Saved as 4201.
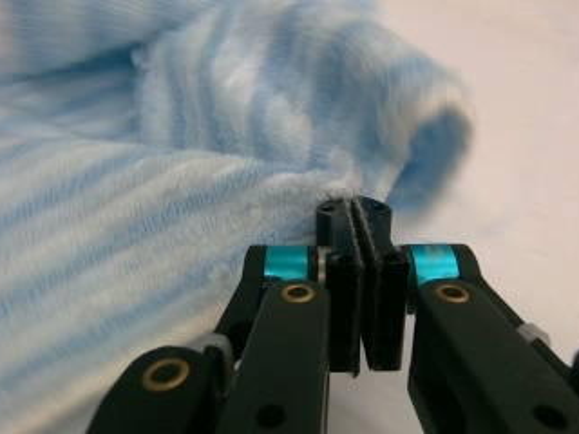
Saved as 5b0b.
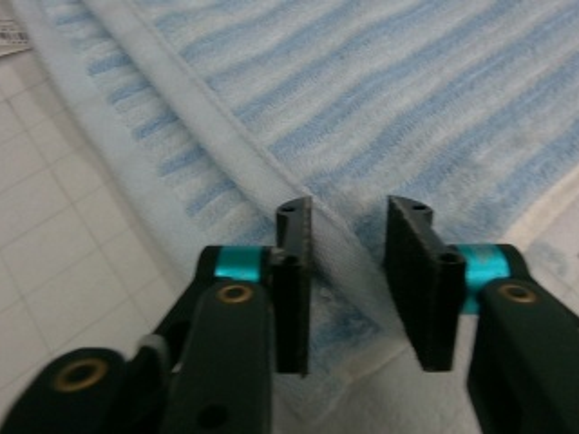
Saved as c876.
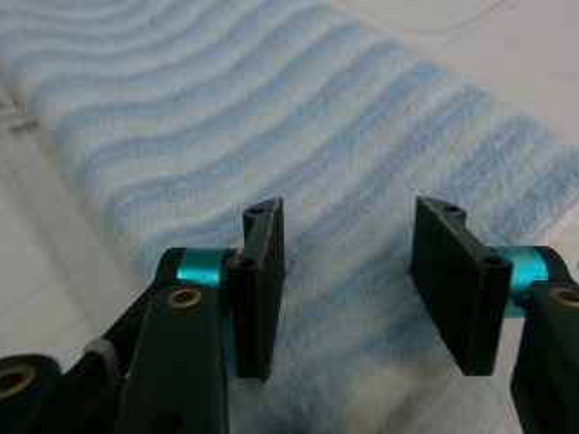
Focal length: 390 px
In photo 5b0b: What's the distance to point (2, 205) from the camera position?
5.1 inches
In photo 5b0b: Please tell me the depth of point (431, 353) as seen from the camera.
2.8 inches
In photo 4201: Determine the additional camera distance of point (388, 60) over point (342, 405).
1.0 inches
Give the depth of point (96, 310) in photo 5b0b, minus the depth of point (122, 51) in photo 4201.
-2.3 inches
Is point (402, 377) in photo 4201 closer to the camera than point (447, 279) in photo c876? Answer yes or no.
no
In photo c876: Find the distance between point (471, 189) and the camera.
4.4 inches
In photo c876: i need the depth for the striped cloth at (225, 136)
6.1 inches
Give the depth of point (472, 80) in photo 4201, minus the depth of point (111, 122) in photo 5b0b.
1.4 inches
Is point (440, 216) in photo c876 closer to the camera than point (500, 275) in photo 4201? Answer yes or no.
yes
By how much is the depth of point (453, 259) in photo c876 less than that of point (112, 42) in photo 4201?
3.5 inches
